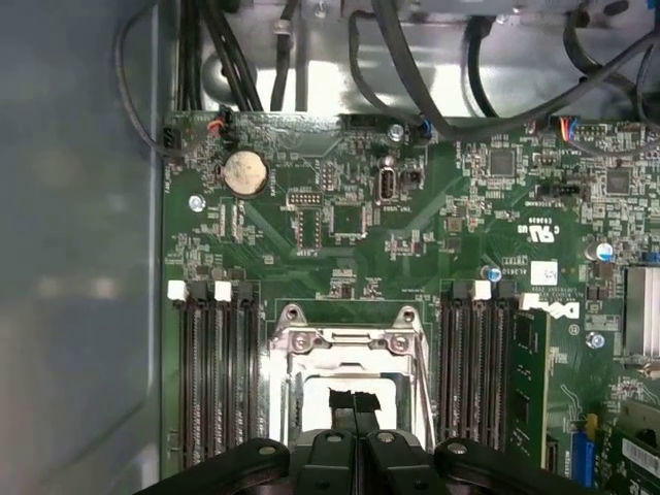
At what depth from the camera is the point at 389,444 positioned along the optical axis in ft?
0.360

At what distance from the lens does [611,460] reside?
7.13 inches

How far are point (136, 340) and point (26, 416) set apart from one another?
6.6cm

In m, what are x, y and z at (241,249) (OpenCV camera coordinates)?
(-0.042, -0.002, 0.199)

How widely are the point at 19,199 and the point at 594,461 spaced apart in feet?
0.827

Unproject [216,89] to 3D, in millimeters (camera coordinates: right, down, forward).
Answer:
(-59, -86, 212)

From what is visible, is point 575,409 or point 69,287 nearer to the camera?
point 69,287

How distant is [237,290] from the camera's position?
0.183 meters

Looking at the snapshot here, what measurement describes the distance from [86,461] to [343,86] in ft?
0.648

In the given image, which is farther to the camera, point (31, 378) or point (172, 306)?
point (172, 306)

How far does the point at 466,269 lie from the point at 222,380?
0.131 metres

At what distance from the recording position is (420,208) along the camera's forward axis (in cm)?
20.0

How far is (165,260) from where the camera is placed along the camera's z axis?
198mm

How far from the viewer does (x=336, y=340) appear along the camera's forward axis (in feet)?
0.639

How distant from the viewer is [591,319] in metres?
0.202

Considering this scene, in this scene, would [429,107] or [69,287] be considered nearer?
[69,287]

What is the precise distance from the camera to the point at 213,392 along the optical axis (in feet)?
0.647

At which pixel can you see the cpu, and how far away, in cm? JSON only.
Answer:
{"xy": [315, 405], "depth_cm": 19.1}
